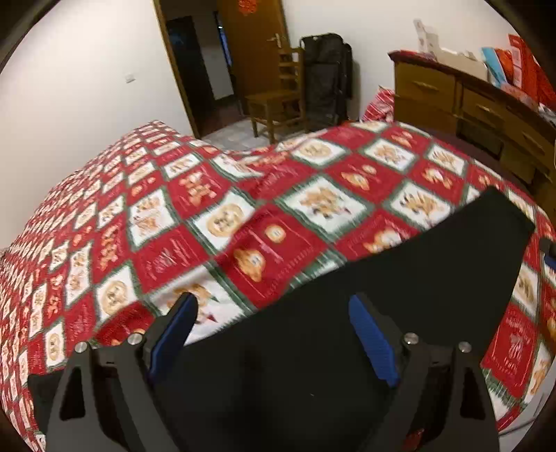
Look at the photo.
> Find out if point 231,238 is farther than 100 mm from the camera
Yes
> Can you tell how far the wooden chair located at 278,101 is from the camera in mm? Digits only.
1447
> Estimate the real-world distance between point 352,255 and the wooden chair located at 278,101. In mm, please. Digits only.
1671
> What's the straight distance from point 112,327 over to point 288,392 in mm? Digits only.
207
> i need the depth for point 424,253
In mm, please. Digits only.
164
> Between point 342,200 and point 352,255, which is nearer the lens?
point 352,255
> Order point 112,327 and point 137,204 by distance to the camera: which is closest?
point 112,327
